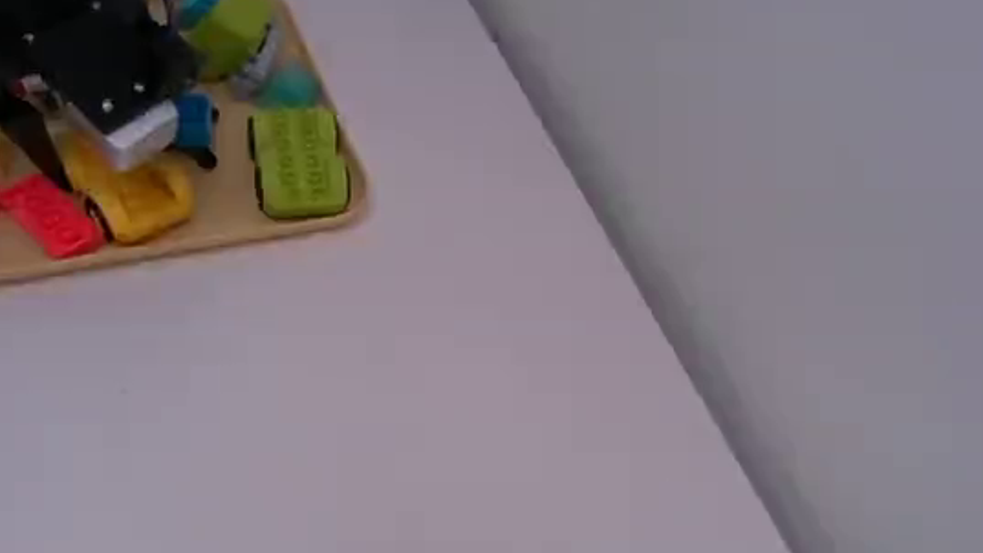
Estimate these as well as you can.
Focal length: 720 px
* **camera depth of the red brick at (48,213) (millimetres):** 435
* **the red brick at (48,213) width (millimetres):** 32
